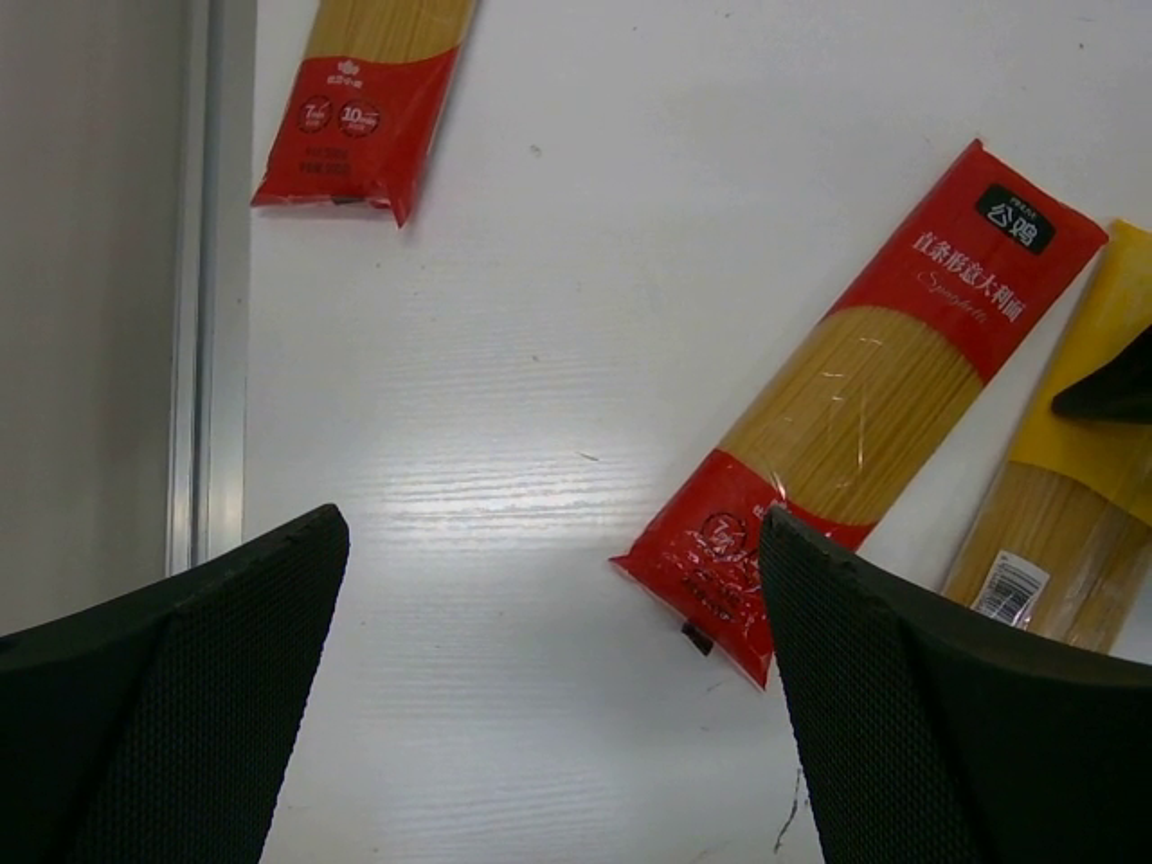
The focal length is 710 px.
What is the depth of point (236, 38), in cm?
40.1
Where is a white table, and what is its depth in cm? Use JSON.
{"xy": [524, 324], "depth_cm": 36.7}
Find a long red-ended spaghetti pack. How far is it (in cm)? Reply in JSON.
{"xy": [864, 414], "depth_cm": 33.3}
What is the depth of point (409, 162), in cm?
35.8
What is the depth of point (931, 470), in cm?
35.6
